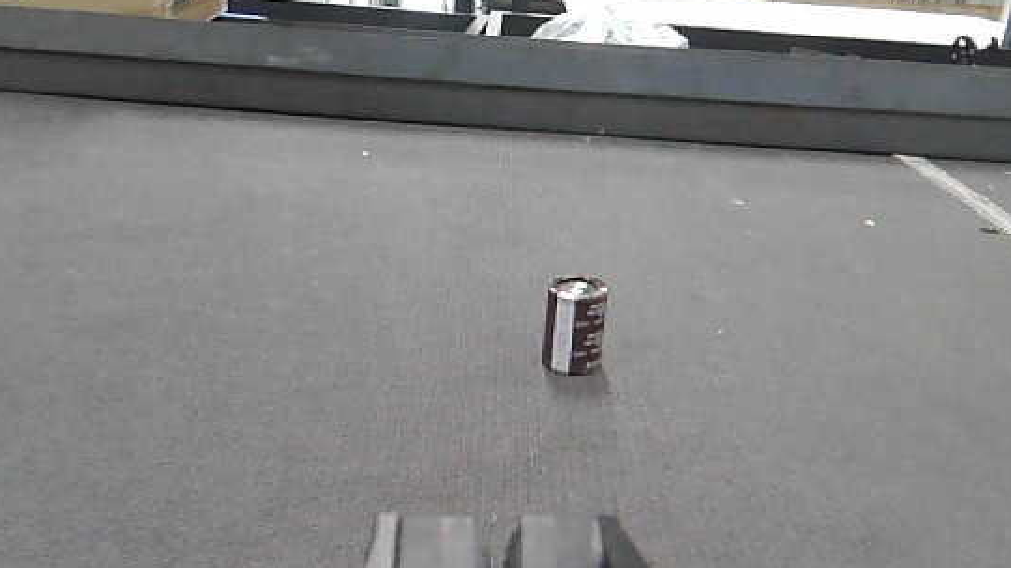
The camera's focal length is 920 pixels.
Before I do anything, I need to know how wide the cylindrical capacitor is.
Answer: 1.2 inches
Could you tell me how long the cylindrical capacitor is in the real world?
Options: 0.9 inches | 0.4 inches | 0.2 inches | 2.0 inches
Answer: 2.0 inches
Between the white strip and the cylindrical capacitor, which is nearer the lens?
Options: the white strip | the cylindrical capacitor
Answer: the cylindrical capacitor
